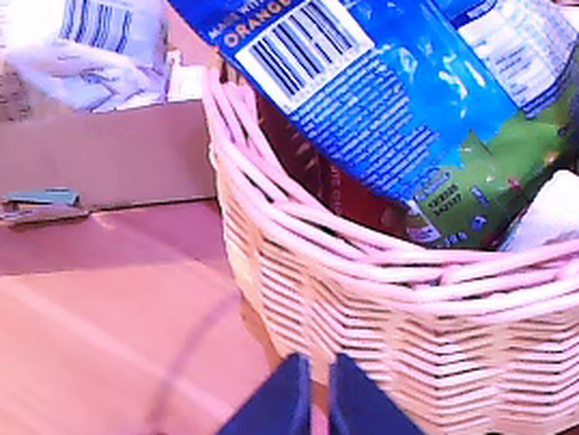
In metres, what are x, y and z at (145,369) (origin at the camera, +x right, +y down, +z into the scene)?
(-0.057, 0.060, 0.392)

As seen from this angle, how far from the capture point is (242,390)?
0.380 meters

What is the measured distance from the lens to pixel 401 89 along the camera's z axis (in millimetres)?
303

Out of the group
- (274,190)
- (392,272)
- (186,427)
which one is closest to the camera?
(392,272)

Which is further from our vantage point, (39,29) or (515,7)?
(39,29)

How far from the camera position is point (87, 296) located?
0.417 meters

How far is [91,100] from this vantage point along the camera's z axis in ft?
1.419

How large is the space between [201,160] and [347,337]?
146mm

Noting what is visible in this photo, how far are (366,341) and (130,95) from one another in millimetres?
199

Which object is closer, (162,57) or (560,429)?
(560,429)

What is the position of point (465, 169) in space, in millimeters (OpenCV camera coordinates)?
(56, -15, 309)

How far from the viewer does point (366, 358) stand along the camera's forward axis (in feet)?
0.964

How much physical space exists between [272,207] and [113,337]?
0.499 feet

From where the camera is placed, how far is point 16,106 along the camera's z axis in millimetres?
443

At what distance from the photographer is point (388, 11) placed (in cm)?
29.1

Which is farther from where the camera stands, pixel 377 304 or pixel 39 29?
pixel 39 29

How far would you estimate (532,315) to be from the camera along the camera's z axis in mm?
251

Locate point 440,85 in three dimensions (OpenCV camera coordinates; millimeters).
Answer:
(47, -41, 302)

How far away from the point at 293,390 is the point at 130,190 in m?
0.320

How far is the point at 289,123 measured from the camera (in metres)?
0.334

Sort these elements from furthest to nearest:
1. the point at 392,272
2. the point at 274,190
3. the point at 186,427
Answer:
the point at 186,427 → the point at 274,190 → the point at 392,272

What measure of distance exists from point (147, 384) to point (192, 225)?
0.077m

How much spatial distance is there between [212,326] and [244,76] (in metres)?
0.132
